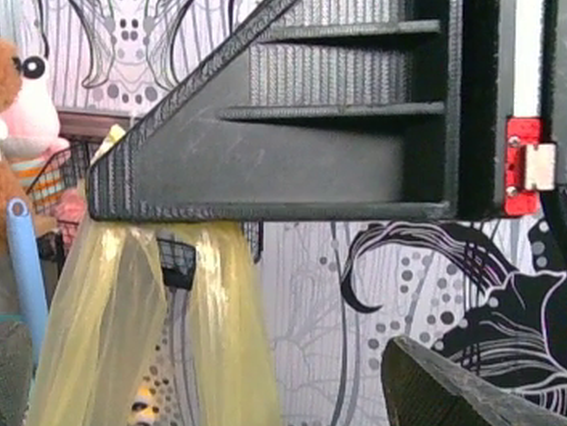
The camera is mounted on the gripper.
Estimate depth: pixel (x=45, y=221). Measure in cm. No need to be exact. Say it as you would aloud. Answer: Sixty-two centimetres
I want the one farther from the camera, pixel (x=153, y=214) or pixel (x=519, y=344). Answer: Pixel (x=519, y=344)
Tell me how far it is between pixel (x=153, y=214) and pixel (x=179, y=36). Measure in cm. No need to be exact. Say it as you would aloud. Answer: Sixty-five centimetres
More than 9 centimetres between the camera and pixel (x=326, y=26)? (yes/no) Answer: Yes
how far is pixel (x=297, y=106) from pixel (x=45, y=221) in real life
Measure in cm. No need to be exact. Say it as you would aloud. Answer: Fifty-five centimetres
